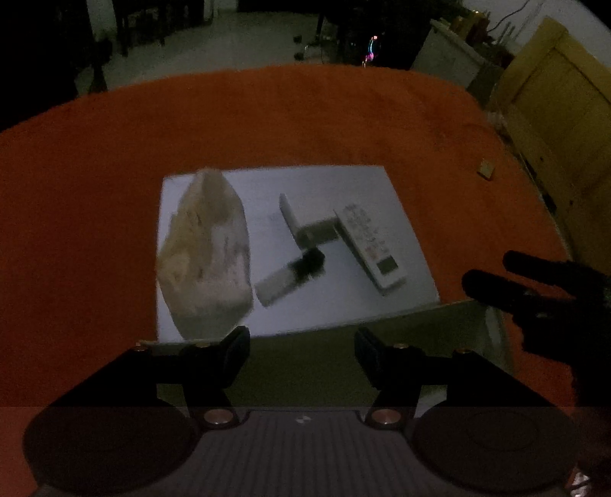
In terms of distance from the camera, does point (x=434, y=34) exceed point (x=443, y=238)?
yes
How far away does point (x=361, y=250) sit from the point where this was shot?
0.340 meters
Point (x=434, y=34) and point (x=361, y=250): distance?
1.135 meters
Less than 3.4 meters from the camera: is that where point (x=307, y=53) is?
yes
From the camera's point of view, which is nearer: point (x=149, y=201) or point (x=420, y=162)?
point (x=149, y=201)
